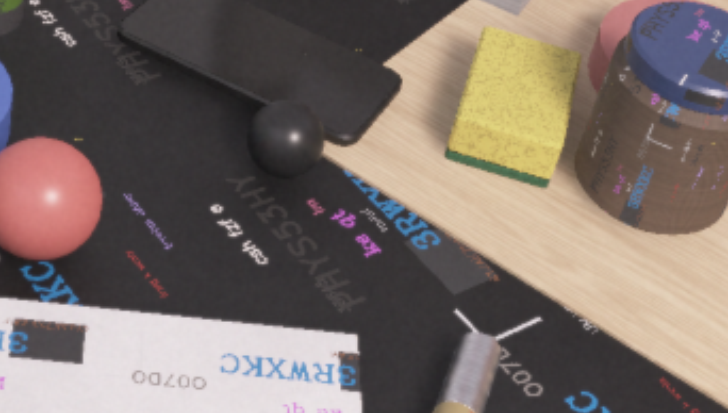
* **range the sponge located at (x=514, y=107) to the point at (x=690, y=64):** 10.0 centimetres
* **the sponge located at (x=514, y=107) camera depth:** 88.8 centimetres
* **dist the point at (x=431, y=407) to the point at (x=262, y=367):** 8.7 centimetres
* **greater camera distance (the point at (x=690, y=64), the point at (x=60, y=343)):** the point at (x=690, y=64)
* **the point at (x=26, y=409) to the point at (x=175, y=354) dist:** 7.1 centimetres
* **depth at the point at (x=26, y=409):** 68.6 centimetres
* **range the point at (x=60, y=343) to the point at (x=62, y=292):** 6.3 centimetres
